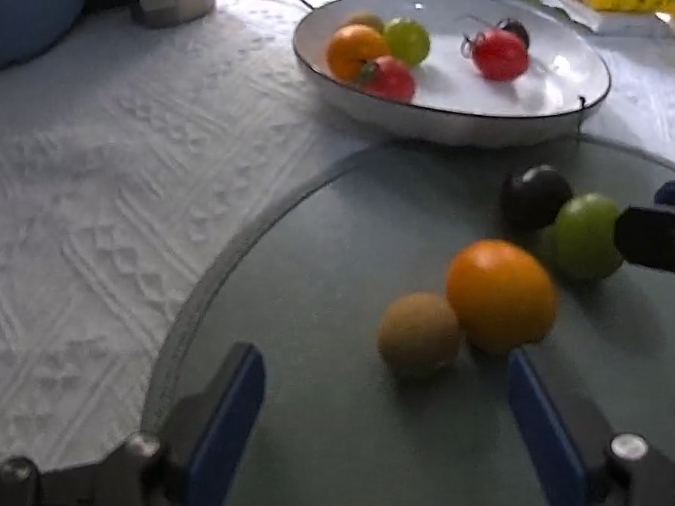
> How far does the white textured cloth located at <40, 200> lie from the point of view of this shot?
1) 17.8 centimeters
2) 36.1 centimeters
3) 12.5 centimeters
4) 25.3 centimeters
1
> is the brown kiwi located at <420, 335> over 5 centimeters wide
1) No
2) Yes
1
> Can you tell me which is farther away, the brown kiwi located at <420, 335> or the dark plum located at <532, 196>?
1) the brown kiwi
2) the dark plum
2
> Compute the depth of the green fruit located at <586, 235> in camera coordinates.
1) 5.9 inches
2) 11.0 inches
1
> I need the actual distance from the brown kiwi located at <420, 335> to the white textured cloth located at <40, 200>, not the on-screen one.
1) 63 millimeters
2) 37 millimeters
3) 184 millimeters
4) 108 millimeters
3
